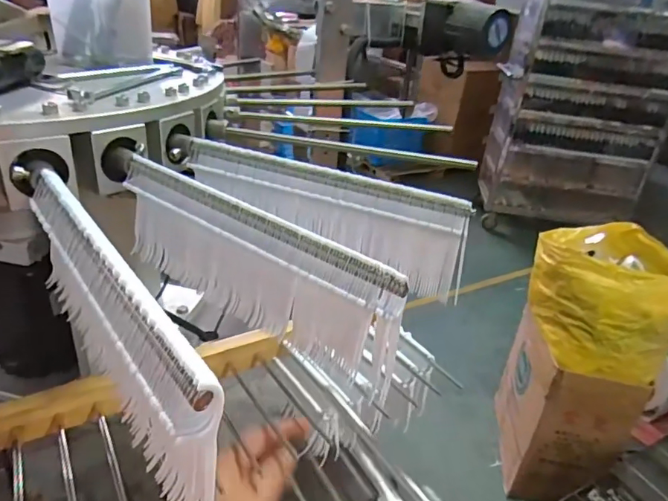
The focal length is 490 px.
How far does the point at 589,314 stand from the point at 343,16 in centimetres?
101.4

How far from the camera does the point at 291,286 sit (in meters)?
0.274

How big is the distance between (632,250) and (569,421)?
544 millimetres

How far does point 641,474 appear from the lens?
1.435 m

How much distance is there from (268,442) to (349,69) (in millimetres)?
590

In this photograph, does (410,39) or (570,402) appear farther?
(570,402)

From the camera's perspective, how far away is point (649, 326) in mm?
1229

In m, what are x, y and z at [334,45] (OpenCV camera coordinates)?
(0.001, -0.311, 0.743)

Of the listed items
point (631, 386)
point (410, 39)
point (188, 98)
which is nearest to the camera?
point (188, 98)

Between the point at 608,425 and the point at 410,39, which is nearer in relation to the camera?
the point at 410,39

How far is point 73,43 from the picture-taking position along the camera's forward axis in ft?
1.460

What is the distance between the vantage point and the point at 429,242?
13.23 inches

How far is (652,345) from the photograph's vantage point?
1.255 m

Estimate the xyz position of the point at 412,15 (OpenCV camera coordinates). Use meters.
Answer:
(0.127, -0.380, 0.792)

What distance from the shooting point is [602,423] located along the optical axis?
1.415 meters

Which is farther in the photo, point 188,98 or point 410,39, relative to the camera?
point 410,39

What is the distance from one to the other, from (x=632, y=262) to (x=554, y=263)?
0.764 ft

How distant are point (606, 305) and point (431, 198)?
114.4cm

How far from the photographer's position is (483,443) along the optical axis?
1.696m

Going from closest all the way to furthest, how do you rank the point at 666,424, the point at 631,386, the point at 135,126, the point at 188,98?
1. the point at 135,126
2. the point at 188,98
3. the point at 631,386
4. the point at 666,424

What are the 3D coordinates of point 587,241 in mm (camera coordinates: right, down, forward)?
(733, -27, 1416)

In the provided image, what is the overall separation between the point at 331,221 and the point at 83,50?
29.1 centimetres

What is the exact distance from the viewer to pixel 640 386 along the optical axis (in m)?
1.314
